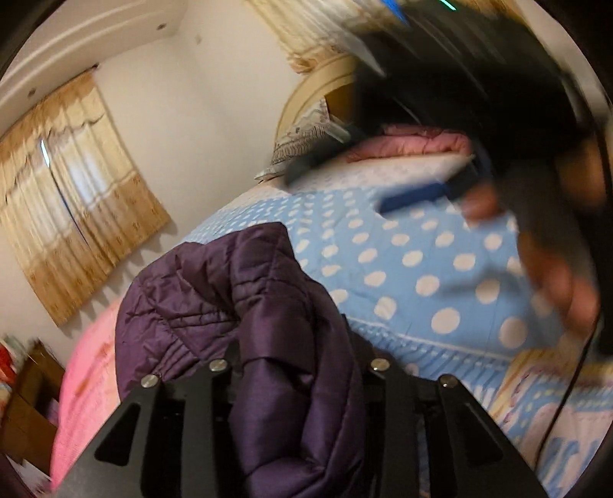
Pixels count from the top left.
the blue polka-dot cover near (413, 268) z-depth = 0.27 m
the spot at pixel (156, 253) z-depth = 1.90 m
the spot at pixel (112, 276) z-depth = 1.63 m
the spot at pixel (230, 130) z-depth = 2.07 m
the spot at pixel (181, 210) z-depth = 2.02 m
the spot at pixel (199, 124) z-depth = 1.99 m
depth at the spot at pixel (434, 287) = 0.23 m
